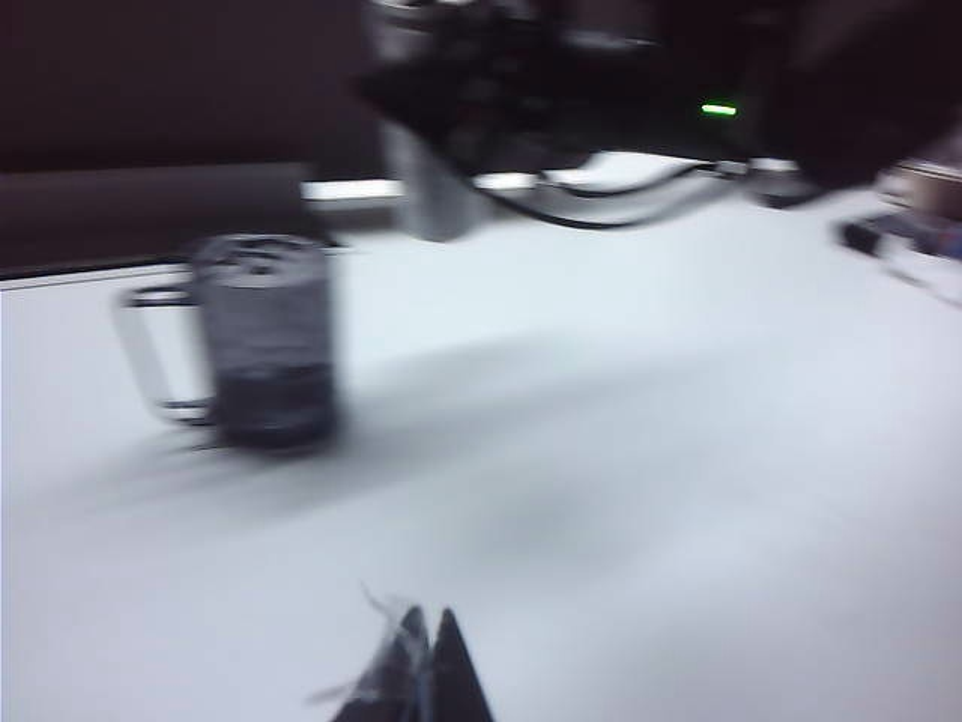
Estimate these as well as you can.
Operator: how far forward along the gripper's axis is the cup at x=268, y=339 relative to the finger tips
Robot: The cup at x=268, y=339: 235mm.
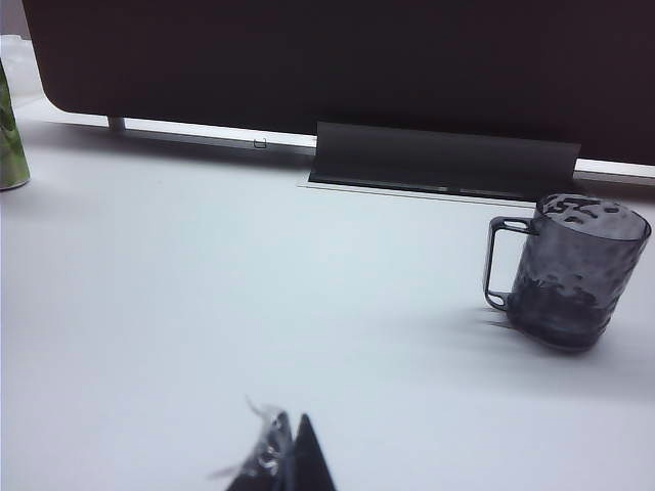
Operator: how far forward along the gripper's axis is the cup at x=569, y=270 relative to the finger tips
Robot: The cup at x=569, y=270: 216mm.
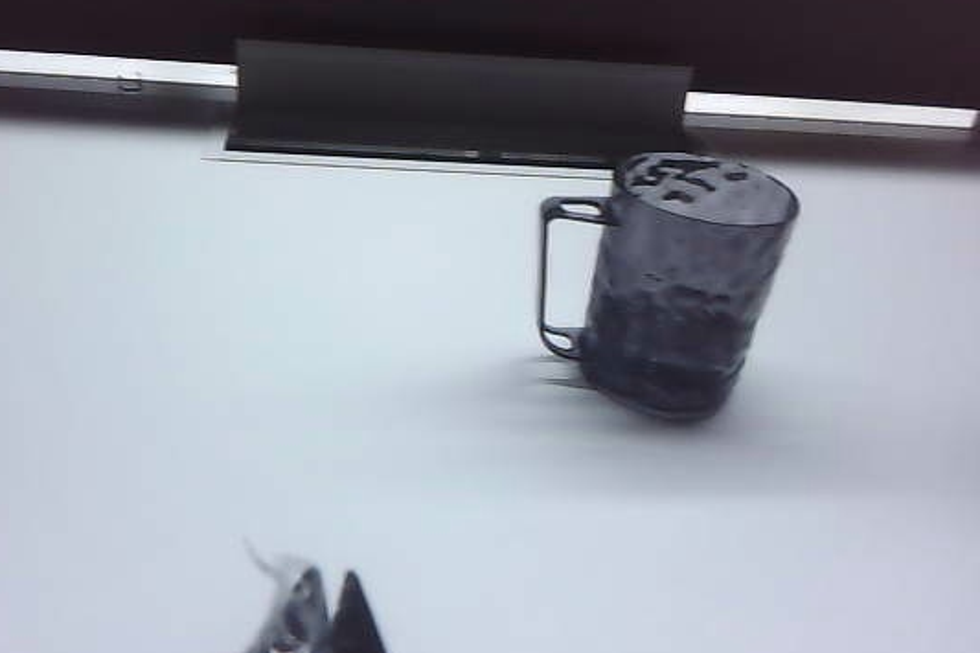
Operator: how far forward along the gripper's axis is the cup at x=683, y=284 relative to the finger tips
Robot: The cup at x=683, y=284: 236mm.
